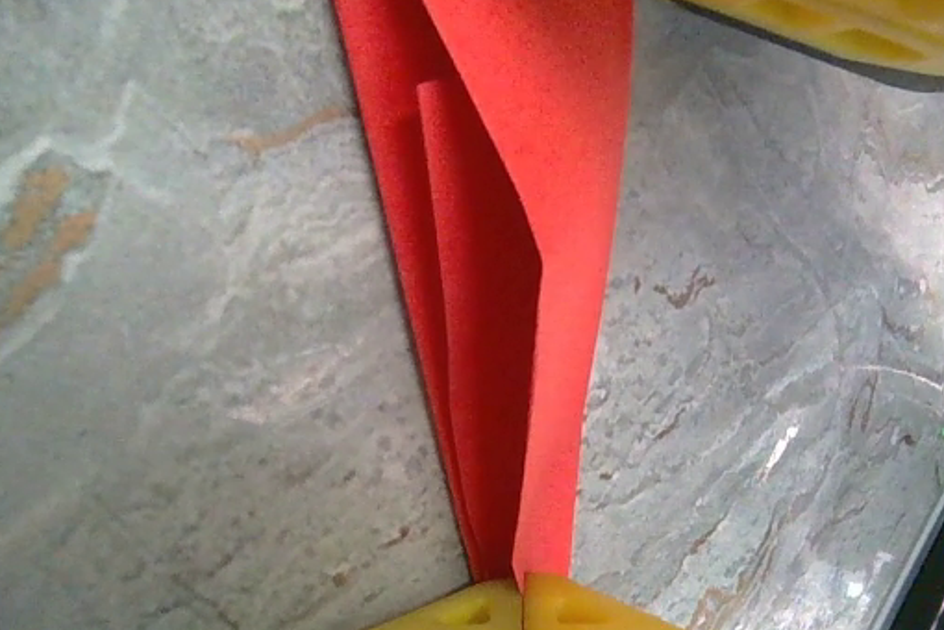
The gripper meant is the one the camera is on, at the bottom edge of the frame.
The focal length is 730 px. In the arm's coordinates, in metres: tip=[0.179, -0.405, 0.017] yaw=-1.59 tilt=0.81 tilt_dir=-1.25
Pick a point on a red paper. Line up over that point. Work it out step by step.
Red paper: at (487, 36)
Going straight down, the gripper lands at: (500, 611)
Offset right in the picture ≈ -0.006 m
Offset up in the picture ≈ 0.069 m
Picture right, in the arm's axes = (cos(yaw), sin(yaw)) = (cos(-1.59), sin(-1.59)) = (-0.019, -1.000)
Picture up, in the arm's axes = (-sin(yaw), cos(yaw)) = (1.000, -0.019)
Move = offset right × picture right + offset up × picture up = -0.006 × (-0.019, -1.000) + 0.069 × (1.000, -0.019) = (0.069, 0.005) m
New position = tip + move = (0.179, -0.405) + (0.069, 0.005) = (0.248, -0.400) m
Distance to move = √(0.069² + 0.005²) = 0.069 m
Lined up to begin with (within 0.02 m)? 0.069 ≥ 0.02, so no
